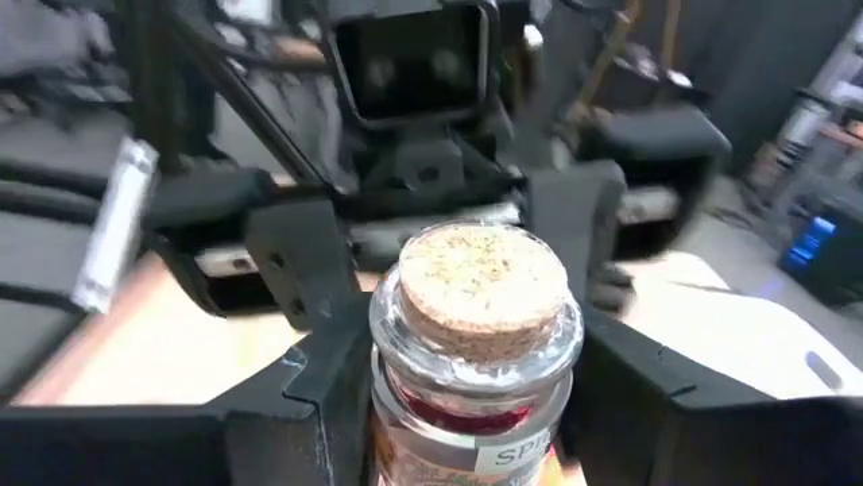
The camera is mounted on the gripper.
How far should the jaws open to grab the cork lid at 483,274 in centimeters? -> About 2.8 centimeters.
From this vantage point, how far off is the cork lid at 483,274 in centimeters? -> About 8.0 centimeters.
